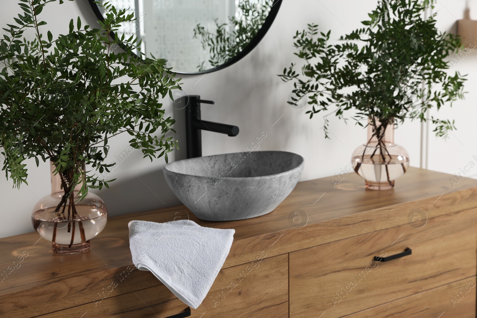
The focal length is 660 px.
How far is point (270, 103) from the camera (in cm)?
217.6
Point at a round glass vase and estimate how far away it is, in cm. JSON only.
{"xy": [70, 222], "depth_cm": 160.9}
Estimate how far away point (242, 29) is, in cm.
207.1
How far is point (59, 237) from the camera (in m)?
1.62
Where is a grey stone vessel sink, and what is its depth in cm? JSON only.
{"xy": [234, 182], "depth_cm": 172.4}
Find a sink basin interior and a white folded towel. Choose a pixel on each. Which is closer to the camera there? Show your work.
Sink basin interior: at (238, 164), depth ≈ 206.8 cm
White folded towel: at (180, 255), depth ≈ 158.3 cm
Comparison: 158.3 < 206.8
Closer: white folded towel
